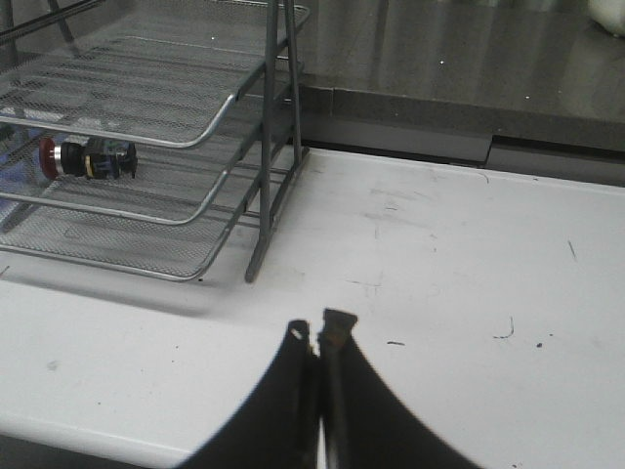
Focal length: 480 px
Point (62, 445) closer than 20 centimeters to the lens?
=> no
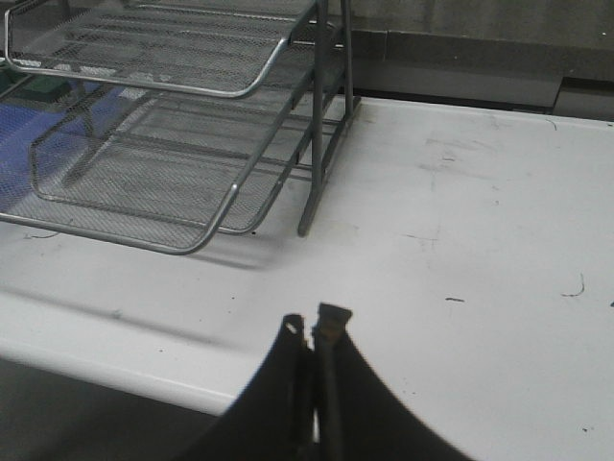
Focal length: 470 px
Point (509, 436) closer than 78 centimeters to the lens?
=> yes
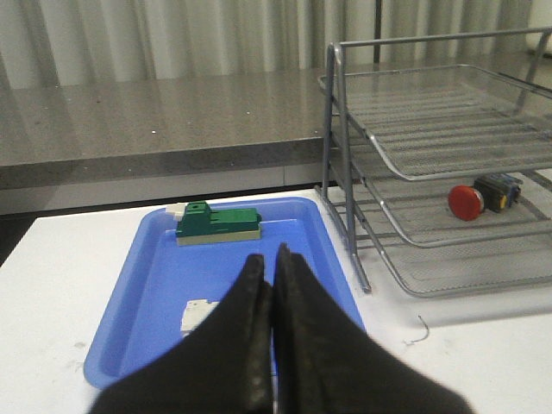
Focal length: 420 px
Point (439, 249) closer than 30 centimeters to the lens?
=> no
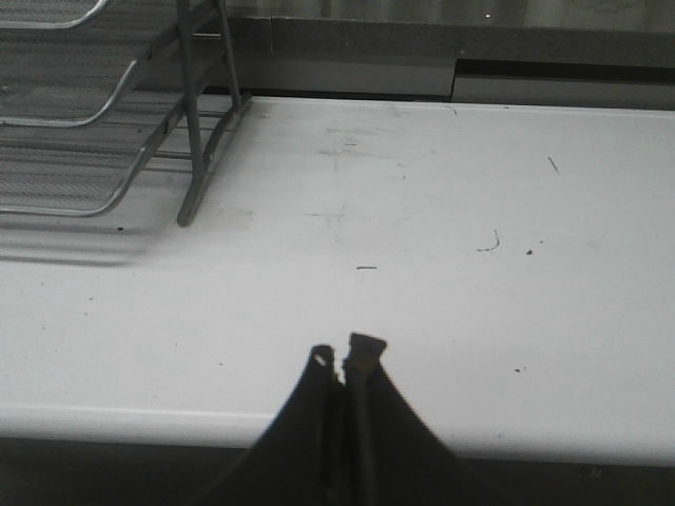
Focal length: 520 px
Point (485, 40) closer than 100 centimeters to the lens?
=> yes
